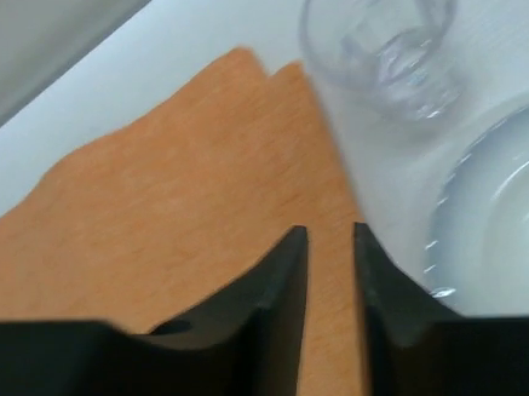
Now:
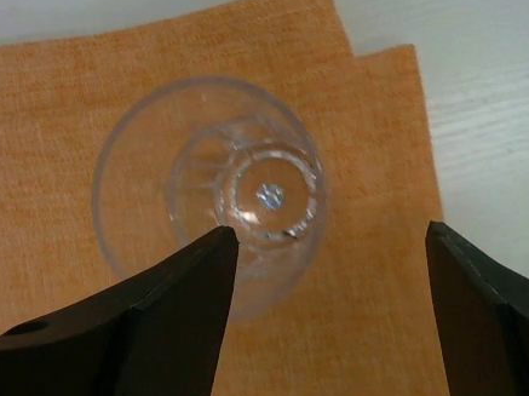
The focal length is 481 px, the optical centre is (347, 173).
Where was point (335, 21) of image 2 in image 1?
[253, 65]
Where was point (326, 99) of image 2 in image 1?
[254, 115]
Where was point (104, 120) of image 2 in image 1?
[135, 172]
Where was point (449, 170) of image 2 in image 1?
[347, 136]
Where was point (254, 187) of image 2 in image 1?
moved
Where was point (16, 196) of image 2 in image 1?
[94, 233]
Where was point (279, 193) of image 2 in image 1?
moved
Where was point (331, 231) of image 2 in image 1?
[274, 201]
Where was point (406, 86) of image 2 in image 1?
[294, 87]
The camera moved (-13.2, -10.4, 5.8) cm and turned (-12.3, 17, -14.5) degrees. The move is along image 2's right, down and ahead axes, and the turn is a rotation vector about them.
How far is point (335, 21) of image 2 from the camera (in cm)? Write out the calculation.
Same point in image 1: (253, 65)
Lens distortion: small
With the camera's turn undone = (253, 65) rotated by (12.3, -17, 14.5) degrees = (128, -114)
Parallax in x = 128 - 335 = -207 px
Pixels from centre = 128 - 347 = -219 px
Depth = (focal length * move right - pixels from centre * move ahead) / parallax = (481 * (-13.2) - (-219) * 5.8) / (-207) = (-6349.2 - (-1270.2)) / (-207) = -5079 / (-207) = 24.5 cm
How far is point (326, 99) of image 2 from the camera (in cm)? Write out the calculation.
Same point in image 1: (254, 115)
Lens distortion: small
With the camera's turn undone = (254, 115) rotated by (12.3, -17, 14.5) degrees = (118, -53)
Parallax in x = 118 - 326 = -208 px
Pixels from centre = 118 - 347 = -229 px
Depth = (focal length * move right - pixels from centre * move ahead) / parallax = (481 * (-13.2) - (-229) * 5.8) / (-208) = (-6349.2 - (-1328.2)) / (-208) = -5021 / (-208) = 24.1 cm
